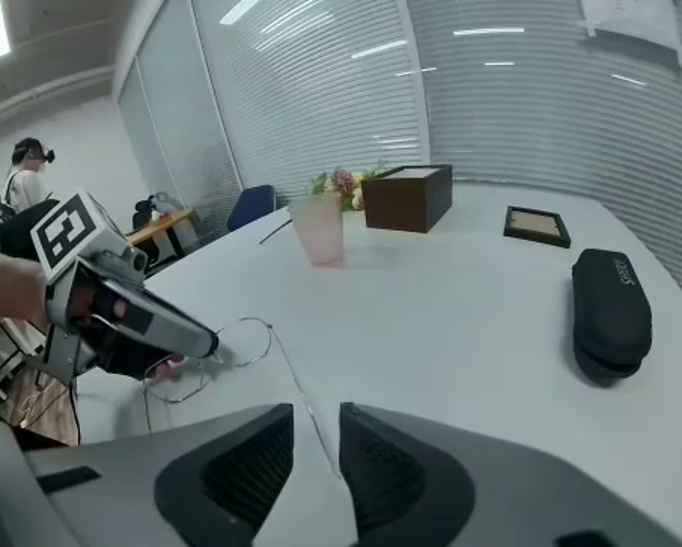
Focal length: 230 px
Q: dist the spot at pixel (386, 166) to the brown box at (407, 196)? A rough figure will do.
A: ~371 mm
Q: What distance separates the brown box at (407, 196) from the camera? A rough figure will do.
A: ~388 mm
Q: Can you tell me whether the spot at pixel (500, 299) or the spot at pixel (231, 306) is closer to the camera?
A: The spot at pixel (500, 299)
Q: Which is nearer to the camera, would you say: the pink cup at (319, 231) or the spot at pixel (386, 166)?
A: The pink cup at (319, 231)
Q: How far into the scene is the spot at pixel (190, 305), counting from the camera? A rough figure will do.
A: ~319 mm
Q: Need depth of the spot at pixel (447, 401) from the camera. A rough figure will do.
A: ~143 mm
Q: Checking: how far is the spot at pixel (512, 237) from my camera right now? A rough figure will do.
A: ~346 mm
